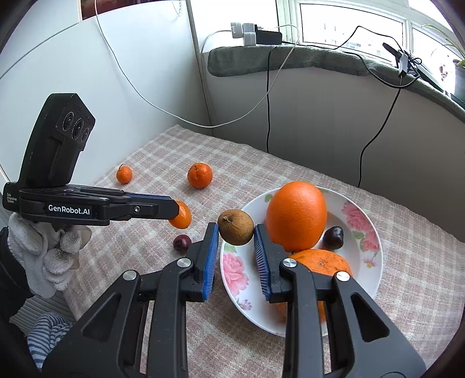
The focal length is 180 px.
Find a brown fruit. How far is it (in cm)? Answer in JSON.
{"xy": [235, 227], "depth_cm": 11.4}
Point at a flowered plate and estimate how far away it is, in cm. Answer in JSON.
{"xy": [375, 262], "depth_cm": 13.2}
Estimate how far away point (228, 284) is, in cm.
14.7
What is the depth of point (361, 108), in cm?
25.8
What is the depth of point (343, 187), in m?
0.250
